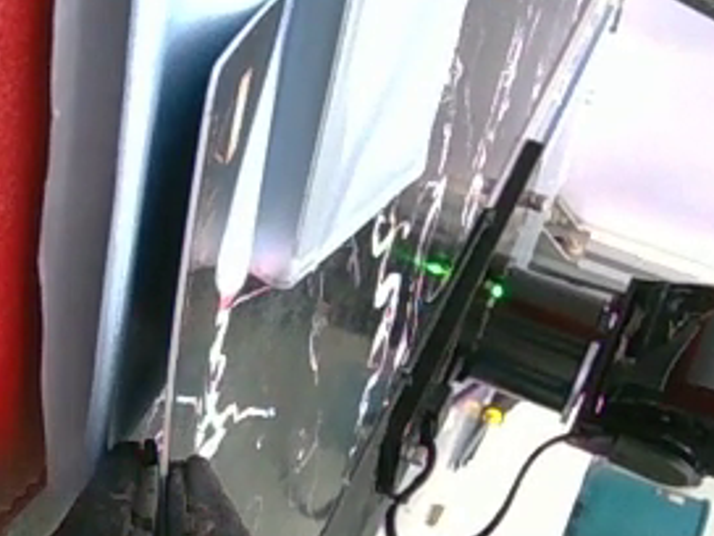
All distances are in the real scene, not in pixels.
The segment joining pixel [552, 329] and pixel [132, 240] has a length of 46 centimeters.
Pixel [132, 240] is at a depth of 12 centimeters.
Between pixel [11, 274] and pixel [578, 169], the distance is 83 centimeters.
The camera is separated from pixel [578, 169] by 91 centimeters.
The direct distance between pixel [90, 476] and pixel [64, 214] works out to 4 centimeters.
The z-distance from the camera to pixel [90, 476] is 13 centimeters.
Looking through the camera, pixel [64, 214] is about 11 centimeters away.
